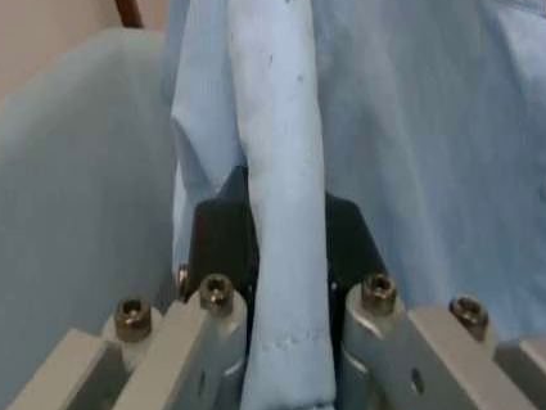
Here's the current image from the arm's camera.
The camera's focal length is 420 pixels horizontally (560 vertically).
Between the spot at pixel <260, 21> and the spot at pixel <143, 68>, which is at greater depth? Tell me briefly. The spot at pixel <143, 68> lies farther out.
